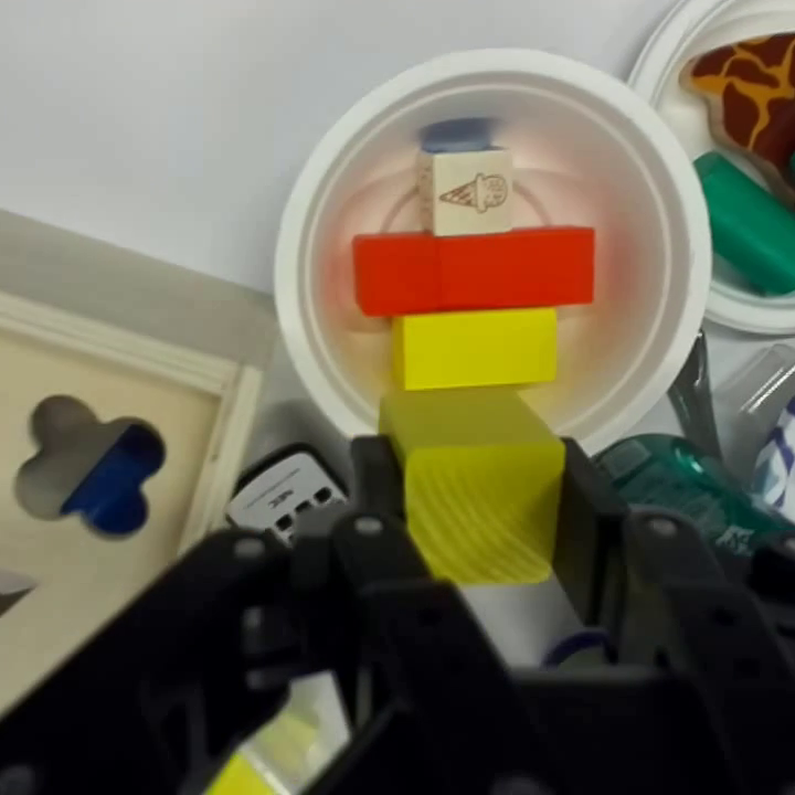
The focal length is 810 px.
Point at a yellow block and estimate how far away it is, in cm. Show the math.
Location: (458, 349)
Endpoints: (393, 353), (555, 344)
Apparent size = √((555 − 393)² + (353 − 344)²) = 162 px
Physical size ≈ 6.3 cm
Distance = focal length × physical size ÷ apparent size = 810 × 6.3 ÷ 162 = 31.5 cm
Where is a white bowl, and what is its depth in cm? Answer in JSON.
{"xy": [605, 178], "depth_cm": 29.7}
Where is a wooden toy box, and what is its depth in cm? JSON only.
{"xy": [46, 316], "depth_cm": 20.4}
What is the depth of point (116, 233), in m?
0.338
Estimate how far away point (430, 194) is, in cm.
30.1
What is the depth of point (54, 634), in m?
0.237
